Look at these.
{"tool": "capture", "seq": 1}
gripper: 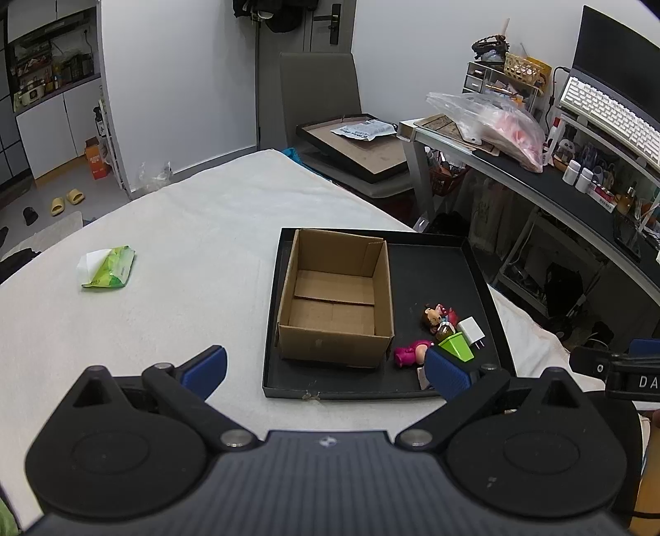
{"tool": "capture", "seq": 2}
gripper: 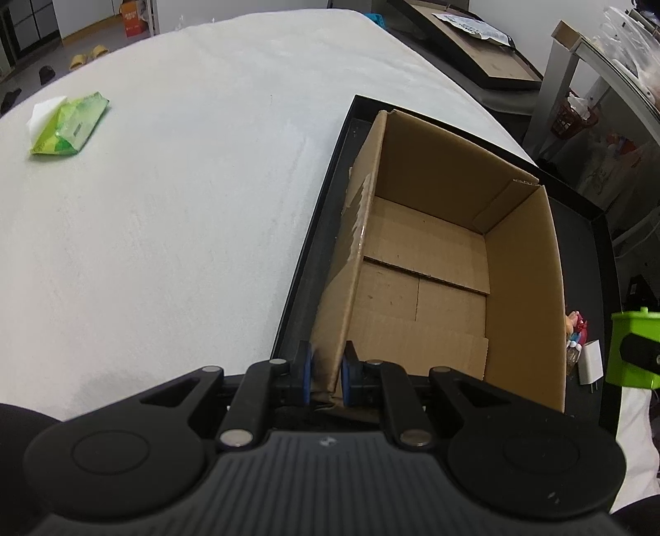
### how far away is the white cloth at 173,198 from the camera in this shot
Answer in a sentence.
The distance from the camera to the white cloth at 173,198 is 0.253m.

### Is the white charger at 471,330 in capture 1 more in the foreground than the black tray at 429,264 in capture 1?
Yes

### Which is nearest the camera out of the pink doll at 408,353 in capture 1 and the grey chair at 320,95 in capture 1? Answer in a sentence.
In the depth comparison of the pink doll at 408,353 in capture 1 and the grey chair at 320,95 in capture 1, the closer one is the pink doll.

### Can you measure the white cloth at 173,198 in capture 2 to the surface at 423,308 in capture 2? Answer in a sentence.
The white cloth at 173,198 in capture 2 and the surface at 423,308 in capture 2 sit about 0.241m from each other.

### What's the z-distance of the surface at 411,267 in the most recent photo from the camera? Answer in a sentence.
The range from the camera to the surface at 411,267 in the most recent photo is 0.248m.

